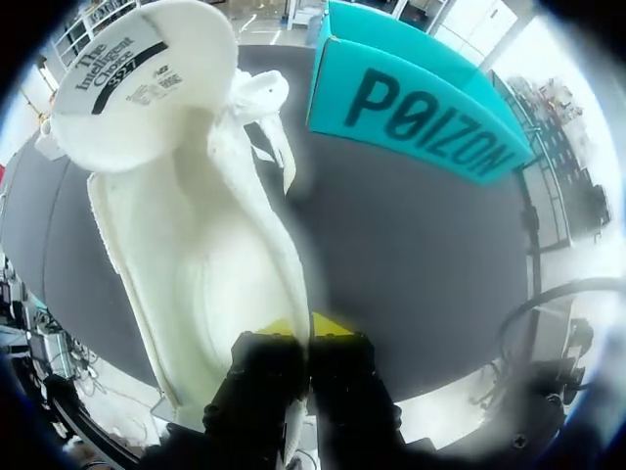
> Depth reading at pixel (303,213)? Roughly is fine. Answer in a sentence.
The z-distance from the camera to pixel (303,213) is 25 centimetres.
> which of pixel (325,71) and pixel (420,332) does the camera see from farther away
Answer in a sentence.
Of pixel (325,71) and pixel (420,332), the more remote from the camera is pixel (420,332).
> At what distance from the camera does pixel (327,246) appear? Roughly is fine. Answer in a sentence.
The camera is separated from pixel (327,246) by 25 centimetres.
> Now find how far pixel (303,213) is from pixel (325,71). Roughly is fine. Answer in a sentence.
distance from pixel (325,71) to pixel (303,213) is roughly 17 centimetres
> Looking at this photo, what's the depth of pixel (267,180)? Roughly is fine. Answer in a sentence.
In camera coordinates, pixel (267,180) has a depth of 25 centimetres.
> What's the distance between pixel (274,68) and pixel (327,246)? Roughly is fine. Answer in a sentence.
The Euclidean distance from pixel (274,68) to pixel (327,246) measures 37 centimetres.
